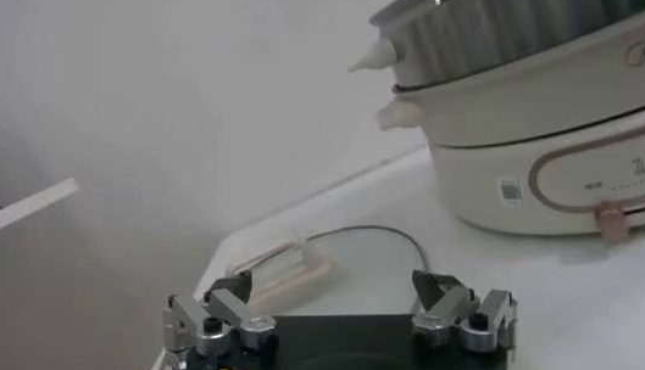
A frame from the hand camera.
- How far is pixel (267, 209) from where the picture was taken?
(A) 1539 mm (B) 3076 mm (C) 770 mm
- C
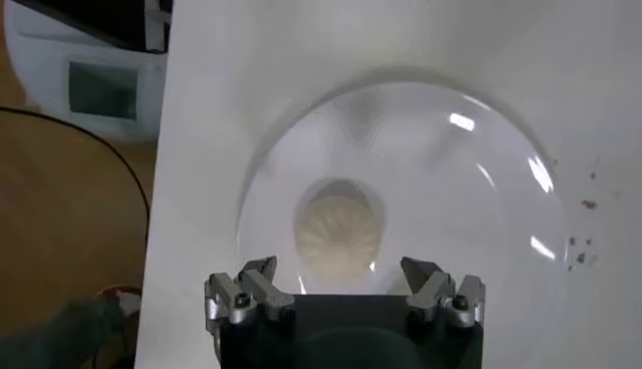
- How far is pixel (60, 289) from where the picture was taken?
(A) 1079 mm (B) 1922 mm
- A
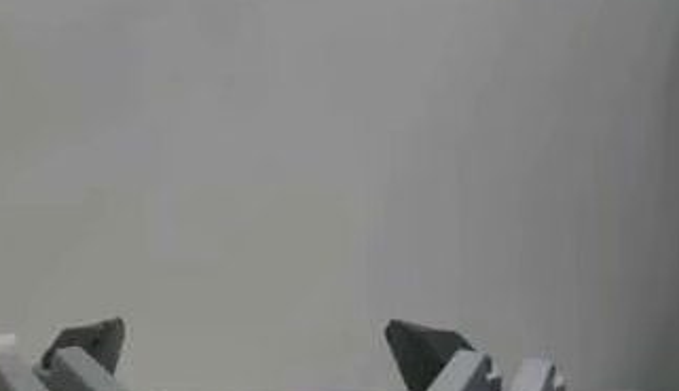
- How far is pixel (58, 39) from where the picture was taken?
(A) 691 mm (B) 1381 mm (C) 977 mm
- A
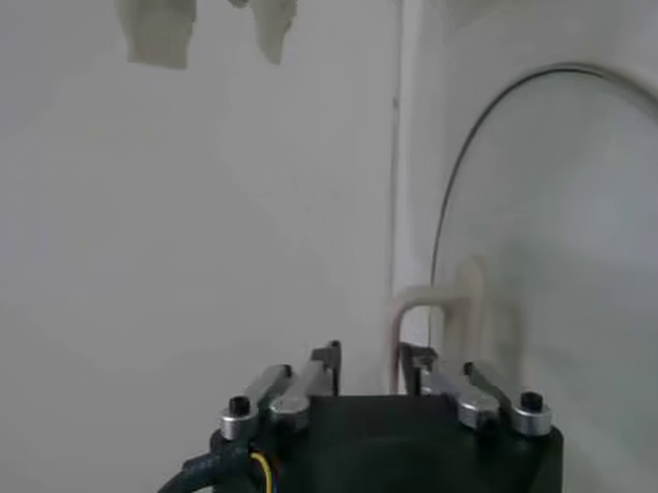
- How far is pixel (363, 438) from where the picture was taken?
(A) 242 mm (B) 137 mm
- B
